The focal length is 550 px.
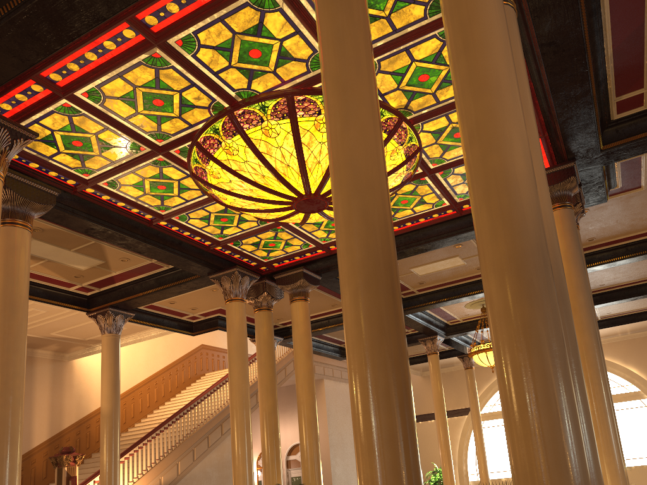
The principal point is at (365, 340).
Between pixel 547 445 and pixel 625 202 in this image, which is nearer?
pixel 547 445

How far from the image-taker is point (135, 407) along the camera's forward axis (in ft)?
57.6

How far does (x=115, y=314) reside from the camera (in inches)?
435

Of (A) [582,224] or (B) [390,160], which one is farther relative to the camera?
(A) [582,224]

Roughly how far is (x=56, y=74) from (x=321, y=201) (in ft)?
9.99

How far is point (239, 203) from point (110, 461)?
240 inches

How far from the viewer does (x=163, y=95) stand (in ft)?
18.5

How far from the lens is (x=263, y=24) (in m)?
4.91

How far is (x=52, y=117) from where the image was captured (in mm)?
5786

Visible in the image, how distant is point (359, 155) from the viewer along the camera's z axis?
3.21 m

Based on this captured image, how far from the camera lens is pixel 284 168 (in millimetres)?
6373

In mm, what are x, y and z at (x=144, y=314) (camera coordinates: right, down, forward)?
(-5019, -575, 12376)

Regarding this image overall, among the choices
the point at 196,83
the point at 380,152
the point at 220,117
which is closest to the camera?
the point at 380,152

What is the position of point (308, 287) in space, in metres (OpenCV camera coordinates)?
(-1.10, -0.98, 10.19)

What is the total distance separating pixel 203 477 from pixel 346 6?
13082mm

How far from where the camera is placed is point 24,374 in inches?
237

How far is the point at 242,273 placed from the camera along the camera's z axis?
31.9ft

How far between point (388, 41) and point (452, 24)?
247 centimetres

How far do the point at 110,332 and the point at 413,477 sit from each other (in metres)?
9.85

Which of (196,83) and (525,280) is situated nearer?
(525,280)

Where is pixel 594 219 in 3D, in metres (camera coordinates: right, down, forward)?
(4.16, -2.23, 10.11)

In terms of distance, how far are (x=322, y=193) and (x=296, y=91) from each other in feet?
4.60

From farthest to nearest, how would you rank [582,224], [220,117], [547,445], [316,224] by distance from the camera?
[582,224] → [316,224] → [220,117] → [547,445]
